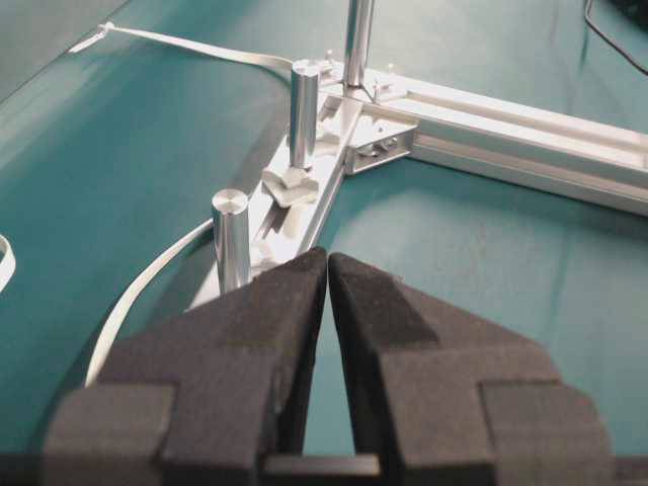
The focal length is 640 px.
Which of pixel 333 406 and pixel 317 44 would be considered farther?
pixel 317 44

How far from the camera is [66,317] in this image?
271 millimetres

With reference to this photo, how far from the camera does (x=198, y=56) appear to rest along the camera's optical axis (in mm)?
409

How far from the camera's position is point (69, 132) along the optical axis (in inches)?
13.87

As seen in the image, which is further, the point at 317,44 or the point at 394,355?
the point at 317,44

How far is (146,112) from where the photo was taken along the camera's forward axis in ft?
1.206

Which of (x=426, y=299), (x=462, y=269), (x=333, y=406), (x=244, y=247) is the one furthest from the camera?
(x=462, y=269)

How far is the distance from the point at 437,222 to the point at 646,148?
0.112 m

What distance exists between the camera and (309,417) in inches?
9.68

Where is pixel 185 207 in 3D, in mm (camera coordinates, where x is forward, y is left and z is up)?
(319, 63, 16)

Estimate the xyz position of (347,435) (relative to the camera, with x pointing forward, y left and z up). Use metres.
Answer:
(0.243, -0.013, -0.074)

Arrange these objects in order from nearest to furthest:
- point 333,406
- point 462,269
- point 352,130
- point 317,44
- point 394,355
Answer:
point 394,355 → point 333,406 → point 462,269 → point 352,130 → point 317,44

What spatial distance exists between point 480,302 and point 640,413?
0.077m

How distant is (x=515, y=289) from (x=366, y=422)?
7.61 inches

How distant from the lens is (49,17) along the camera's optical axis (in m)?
0.429

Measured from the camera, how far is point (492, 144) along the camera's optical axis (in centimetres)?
33.4

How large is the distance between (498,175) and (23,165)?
24.8 cm

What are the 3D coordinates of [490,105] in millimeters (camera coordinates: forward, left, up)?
(339, -94, 70)

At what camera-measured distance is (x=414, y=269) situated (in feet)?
0.985

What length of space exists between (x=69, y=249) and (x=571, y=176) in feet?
0.825

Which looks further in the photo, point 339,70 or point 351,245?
point 339,70

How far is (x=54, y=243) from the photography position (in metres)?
0.298
